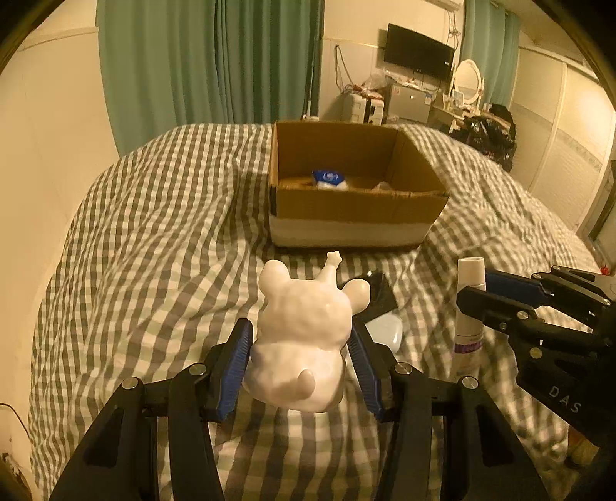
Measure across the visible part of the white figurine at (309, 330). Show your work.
Physical size ≈ 4.0 cm
Edge pixels: (257, 322), (348, 336)
Apparent size = sqrt((348 - 257)^2 + (336 - 322)^2) = 92 px
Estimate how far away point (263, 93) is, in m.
1.751
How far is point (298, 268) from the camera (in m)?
0.283
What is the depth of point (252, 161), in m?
0.400
